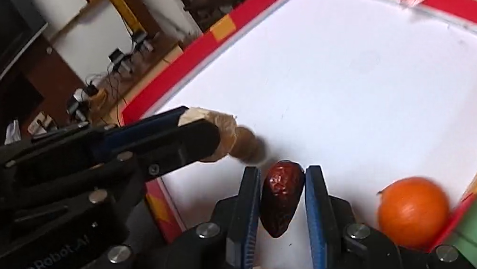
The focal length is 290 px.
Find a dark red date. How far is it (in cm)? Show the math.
Location: (279, 197)
Endpoints: (268, 234), (290, 160)
Span in pixels = √((290 - 268)² + (234 - 160)²) = 77 px
Physical span ≈ 3.4 cm
Depth = focal length · physical span / span in pixels = 290 · 3.4 / 77 = 12.8 cm
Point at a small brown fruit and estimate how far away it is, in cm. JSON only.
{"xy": [248, 143], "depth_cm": 17.9}
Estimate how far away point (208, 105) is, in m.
0.242
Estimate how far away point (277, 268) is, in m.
0.134
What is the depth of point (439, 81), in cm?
17.1
